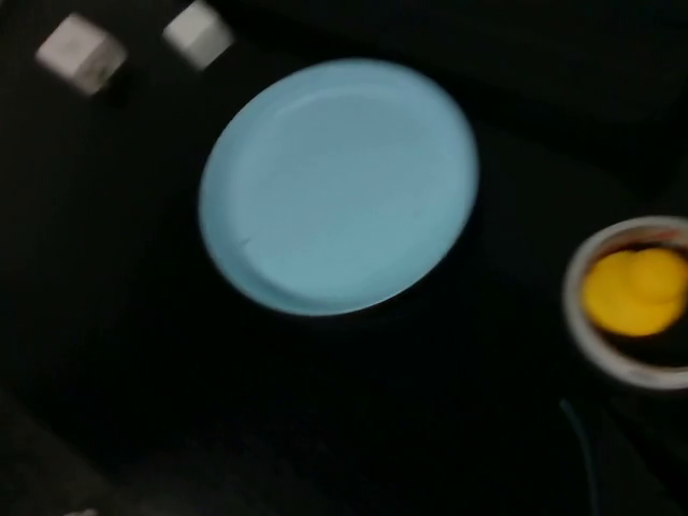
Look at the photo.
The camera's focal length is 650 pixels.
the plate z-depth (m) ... 0.443
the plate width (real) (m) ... 0.192
